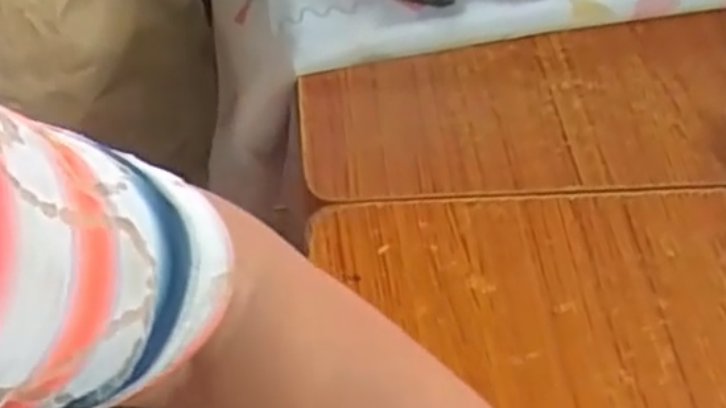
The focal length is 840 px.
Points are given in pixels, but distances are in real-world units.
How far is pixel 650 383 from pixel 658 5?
27.8cm

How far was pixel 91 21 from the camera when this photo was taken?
0.627m

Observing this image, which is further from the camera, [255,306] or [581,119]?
[581,119]

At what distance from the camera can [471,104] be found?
1.693 feet

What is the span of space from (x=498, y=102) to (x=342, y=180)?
4.56 inches

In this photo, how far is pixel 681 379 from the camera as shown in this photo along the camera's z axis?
1.367ft

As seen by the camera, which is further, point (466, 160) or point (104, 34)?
point (104, 34)

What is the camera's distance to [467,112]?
1.682 feet

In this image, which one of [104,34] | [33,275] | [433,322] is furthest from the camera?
[104,34]

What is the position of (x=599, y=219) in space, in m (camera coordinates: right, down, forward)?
(0.134, 0.009, 0.471)

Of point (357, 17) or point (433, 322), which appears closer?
point (433, 322)

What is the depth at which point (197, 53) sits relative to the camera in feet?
2.428

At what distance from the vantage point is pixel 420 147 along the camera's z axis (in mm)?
490

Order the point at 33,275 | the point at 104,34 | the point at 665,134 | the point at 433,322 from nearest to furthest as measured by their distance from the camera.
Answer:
the point at 33,275 < the point at 433,322 < the point at 665,134 < the point at 104,34

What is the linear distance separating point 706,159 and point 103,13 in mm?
441

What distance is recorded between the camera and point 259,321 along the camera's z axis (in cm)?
29.9

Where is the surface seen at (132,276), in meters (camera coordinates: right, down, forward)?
(-0.069, 0.022, 0.256)

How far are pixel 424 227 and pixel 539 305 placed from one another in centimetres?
7.4

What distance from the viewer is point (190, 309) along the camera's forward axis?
28.5 cm

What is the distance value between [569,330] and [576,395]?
3.4cm

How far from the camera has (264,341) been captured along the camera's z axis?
29.8 centimetres

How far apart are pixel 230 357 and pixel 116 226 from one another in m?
0.071

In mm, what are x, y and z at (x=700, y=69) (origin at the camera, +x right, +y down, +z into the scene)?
(222, -89, 545)
